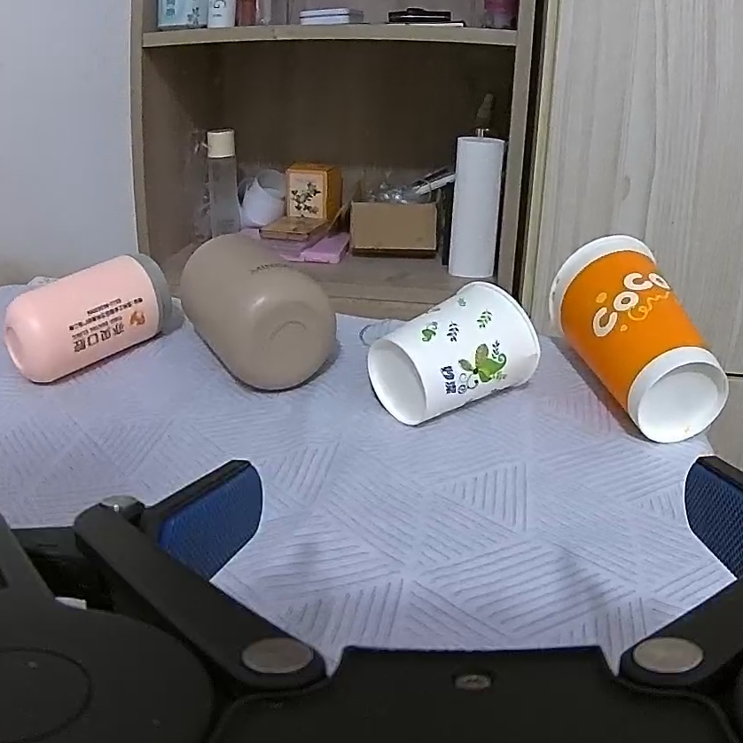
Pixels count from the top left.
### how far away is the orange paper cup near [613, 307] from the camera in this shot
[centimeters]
40.1 cm

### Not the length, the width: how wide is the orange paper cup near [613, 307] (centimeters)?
6.7 cm

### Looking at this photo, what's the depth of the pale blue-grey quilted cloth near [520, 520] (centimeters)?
30.1 cm

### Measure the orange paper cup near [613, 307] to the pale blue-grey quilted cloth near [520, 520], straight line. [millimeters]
157 mm

